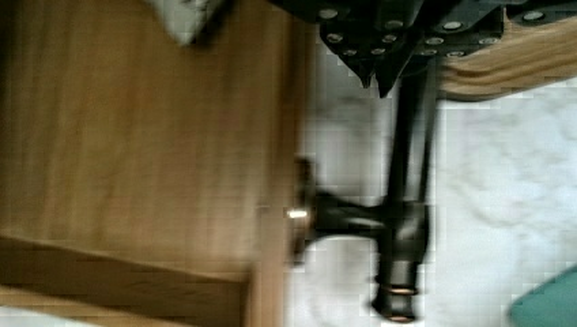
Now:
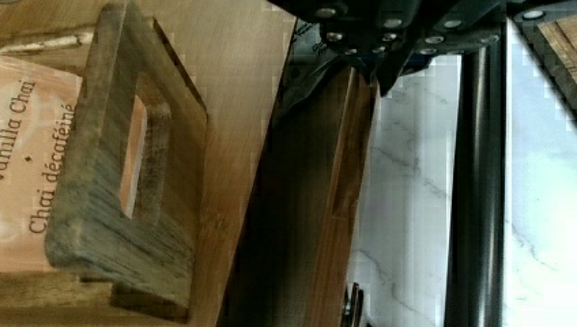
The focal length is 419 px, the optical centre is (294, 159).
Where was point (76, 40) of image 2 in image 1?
out of view
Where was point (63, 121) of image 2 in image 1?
out of view
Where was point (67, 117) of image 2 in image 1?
out of view
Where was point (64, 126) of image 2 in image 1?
out of view
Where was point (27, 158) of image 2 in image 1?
out of view
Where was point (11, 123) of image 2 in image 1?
out of view
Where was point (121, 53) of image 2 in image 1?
out of view
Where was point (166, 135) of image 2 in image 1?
out of view
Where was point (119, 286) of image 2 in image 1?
on the gripper
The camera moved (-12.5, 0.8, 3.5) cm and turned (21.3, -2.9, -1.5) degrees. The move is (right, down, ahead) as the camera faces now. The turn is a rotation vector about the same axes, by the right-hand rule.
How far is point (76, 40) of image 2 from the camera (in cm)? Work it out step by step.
In image 1: out of view, so can't triangulate
Depth: about 11.8 cm
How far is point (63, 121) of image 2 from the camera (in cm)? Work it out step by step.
In image 1: out of view, so can't triangulate
Depth: about 12.1 cm
